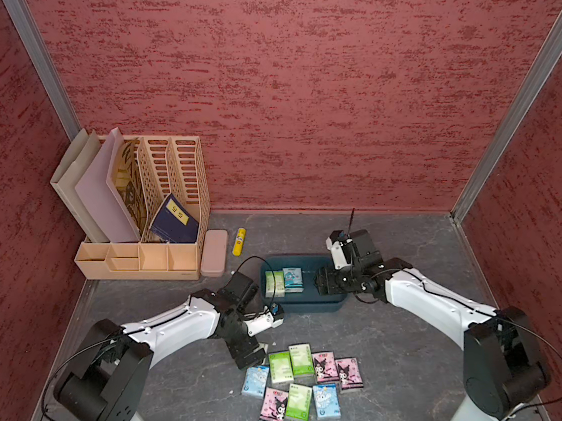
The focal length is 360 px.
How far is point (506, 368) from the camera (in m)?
0.47
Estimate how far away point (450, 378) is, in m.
0.89
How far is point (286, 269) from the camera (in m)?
1.04
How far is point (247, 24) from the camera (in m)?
0.81
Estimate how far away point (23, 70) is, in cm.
83.1
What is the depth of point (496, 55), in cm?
87.4
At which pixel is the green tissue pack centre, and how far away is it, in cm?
(301, 355), 88.6 cm
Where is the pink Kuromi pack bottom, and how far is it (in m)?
(274, 402), 0.818 m
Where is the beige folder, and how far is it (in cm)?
(78, 157), 93.1 cm
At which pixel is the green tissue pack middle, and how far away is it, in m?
(281, 369), 0.868 m
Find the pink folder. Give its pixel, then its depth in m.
(109, 216), 0.988 m
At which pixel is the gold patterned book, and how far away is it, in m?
(129, 182), 1.031 m
